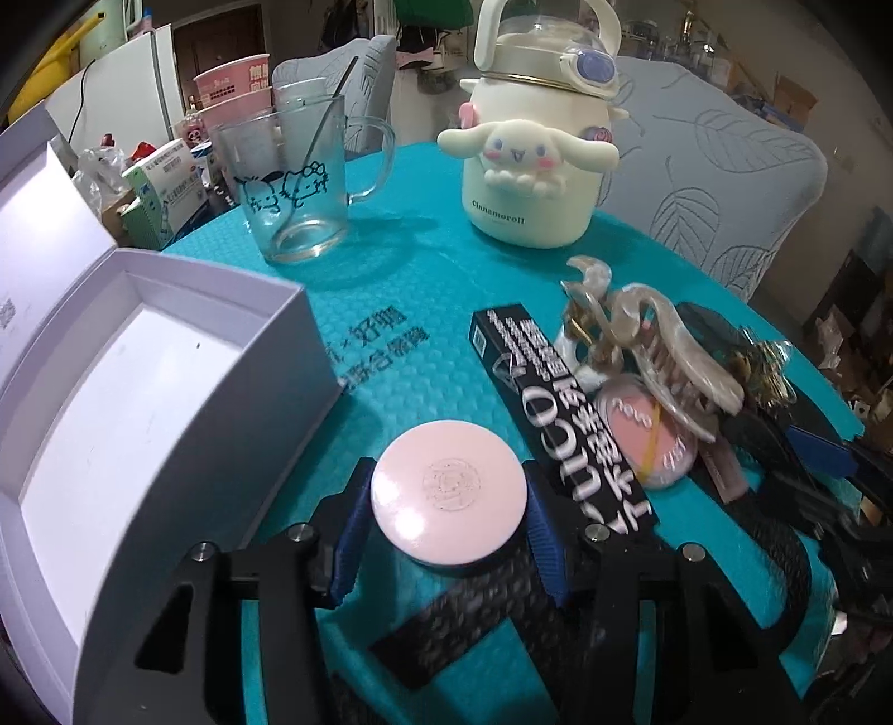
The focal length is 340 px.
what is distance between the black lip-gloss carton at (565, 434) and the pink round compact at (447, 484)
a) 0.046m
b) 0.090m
a)
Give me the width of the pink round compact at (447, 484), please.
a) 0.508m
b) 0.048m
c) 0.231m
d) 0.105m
b)
